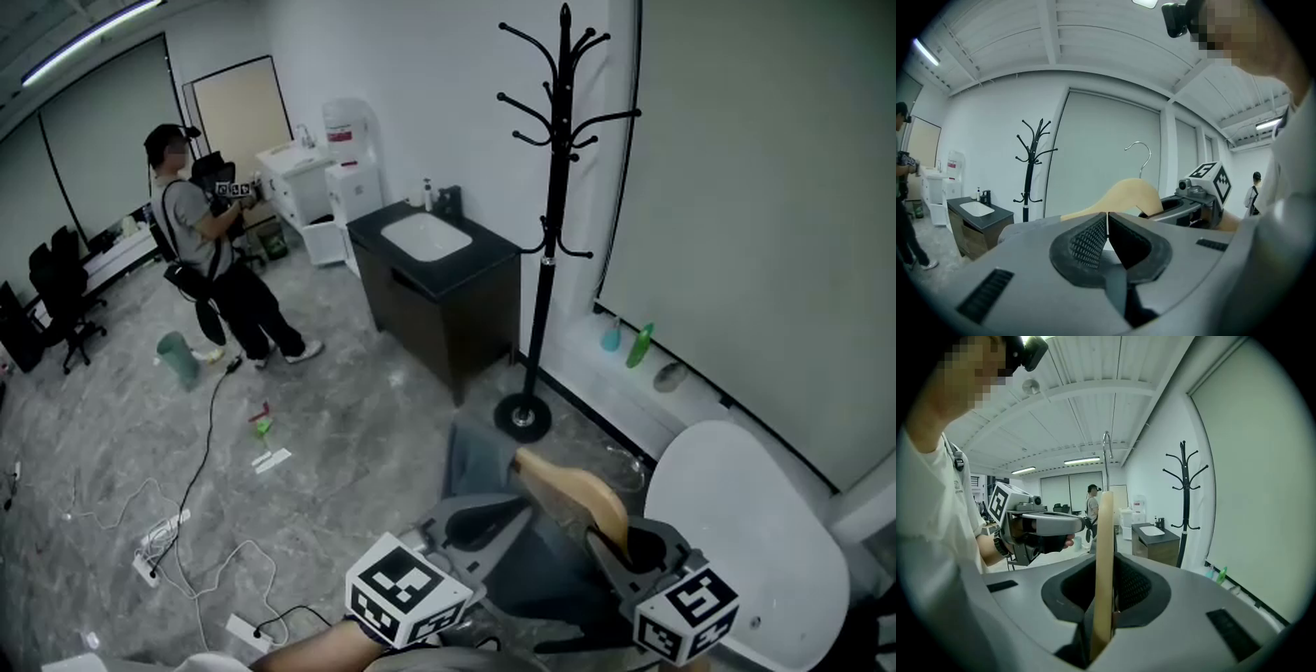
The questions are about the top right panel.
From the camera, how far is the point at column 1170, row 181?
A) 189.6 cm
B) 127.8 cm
B
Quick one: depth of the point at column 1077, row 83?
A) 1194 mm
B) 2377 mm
A
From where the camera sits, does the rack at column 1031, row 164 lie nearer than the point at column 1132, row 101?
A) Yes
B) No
A
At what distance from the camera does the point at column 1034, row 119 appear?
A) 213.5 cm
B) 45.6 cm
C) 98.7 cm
C
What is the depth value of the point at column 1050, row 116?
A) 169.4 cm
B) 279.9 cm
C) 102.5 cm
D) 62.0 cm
C
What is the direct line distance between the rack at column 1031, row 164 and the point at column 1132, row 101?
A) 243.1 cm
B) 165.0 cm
B
